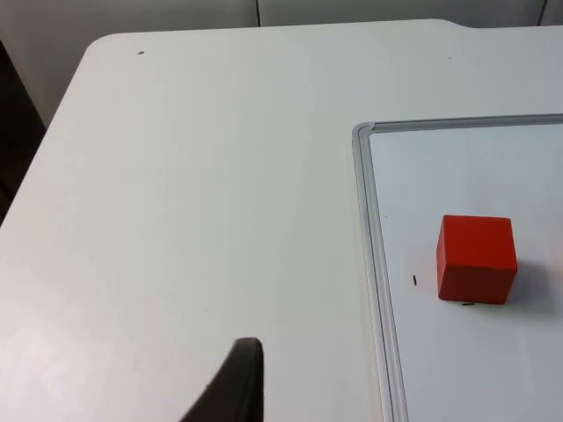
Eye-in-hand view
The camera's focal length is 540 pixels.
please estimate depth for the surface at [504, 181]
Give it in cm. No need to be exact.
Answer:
52 cm
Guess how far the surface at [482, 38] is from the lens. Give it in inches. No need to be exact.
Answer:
27 in
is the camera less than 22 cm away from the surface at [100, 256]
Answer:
no
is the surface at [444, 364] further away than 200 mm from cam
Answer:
yes
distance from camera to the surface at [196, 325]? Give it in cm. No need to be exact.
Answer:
43 cm
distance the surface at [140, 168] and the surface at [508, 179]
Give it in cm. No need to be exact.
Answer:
37 cm
